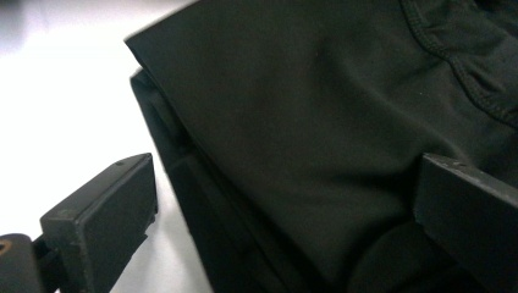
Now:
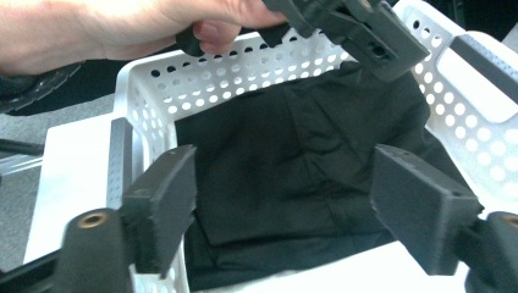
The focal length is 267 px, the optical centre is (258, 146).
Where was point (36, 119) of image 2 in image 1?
out of view
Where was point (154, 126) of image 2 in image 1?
out of view
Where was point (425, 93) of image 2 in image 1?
out of view
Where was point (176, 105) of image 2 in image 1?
out of view
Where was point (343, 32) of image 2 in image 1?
moved
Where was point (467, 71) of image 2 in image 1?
out of view
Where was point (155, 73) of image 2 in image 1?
out of view
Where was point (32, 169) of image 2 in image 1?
out of view
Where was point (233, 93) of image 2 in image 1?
out of view
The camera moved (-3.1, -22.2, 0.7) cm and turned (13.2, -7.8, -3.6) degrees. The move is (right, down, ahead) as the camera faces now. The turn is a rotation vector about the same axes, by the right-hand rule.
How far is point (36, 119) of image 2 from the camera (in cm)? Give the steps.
In image 1: out of view, so can't triangulate
Estimated depth ≈ 121.6 cm
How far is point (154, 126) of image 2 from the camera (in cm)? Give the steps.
In image 1: out of view, so can't triangulate
Estimated depth ≈ 25.5 cm
